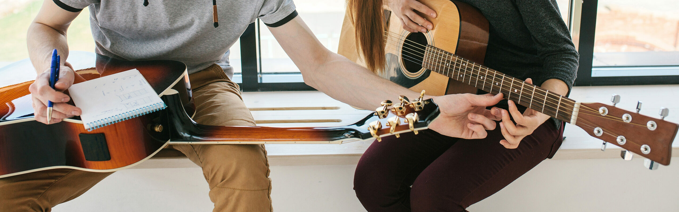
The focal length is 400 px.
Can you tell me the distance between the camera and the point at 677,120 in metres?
1.47

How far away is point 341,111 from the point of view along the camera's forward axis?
1.64m

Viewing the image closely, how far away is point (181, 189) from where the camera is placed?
4.55ft

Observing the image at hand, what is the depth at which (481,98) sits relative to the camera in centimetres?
91

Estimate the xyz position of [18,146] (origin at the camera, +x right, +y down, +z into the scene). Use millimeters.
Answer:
(-724, 91, 912)

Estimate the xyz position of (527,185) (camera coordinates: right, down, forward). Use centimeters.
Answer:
(64, 27, 137)

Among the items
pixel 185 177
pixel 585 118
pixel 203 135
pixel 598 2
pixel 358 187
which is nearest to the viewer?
pixel 585 118

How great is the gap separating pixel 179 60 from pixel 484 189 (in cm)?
98

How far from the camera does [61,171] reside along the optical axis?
1.02m

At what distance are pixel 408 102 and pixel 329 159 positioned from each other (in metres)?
0.57

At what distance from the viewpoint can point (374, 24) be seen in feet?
4.38

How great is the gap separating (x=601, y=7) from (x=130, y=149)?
6.42ft

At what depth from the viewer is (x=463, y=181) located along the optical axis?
99cm

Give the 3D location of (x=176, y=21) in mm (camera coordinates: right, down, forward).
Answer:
(-482, -249, 1195)

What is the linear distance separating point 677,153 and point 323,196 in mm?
1150

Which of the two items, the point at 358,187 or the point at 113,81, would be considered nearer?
the point at 113,81

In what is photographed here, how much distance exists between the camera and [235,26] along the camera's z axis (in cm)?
126

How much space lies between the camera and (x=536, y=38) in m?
1.04

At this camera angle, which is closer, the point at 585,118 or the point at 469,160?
the point at 585,118

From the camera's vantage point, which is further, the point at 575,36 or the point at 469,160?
the point at 575,36

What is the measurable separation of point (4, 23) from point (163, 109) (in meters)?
1.51

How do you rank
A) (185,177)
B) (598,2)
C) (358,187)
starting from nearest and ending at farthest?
(358,187) < (185,177) < (598,2)

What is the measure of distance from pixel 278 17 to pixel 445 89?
55 centimetres
